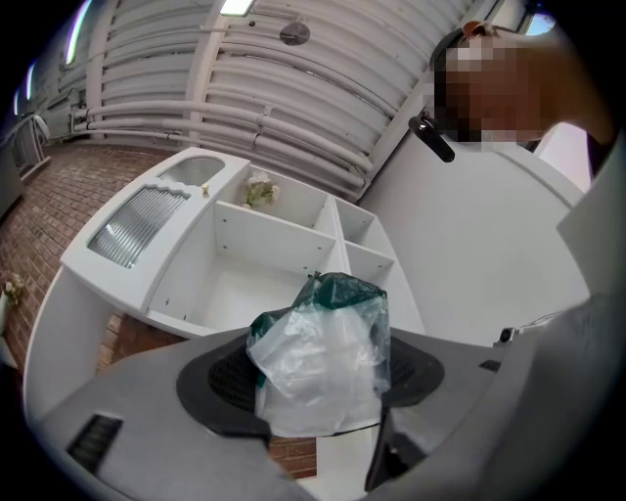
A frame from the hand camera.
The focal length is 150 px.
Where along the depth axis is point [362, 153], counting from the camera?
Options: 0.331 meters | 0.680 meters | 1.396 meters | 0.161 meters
1.396 meters
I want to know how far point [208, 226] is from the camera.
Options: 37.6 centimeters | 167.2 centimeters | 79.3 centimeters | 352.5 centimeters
37.6 centimeters
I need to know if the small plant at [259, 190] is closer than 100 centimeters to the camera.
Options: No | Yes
Yes
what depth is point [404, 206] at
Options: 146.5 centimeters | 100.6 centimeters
100.6 centimeters
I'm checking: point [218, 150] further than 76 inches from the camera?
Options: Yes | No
No
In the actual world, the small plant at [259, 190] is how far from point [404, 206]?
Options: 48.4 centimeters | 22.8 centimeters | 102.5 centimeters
102.5 centimeters
